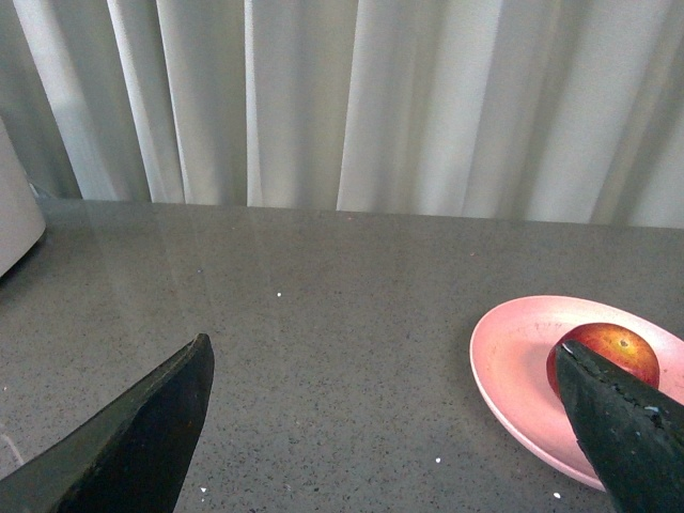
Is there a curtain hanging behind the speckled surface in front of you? Yes, a pale curtain hangs behind it.
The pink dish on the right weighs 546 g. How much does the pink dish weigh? 546 g
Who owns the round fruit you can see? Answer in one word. Unknown
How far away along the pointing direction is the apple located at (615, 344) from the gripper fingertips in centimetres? 18.4 cm.
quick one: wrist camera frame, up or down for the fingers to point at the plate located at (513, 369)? Down.
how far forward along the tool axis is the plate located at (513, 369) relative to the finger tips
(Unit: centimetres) 23.1 cm.
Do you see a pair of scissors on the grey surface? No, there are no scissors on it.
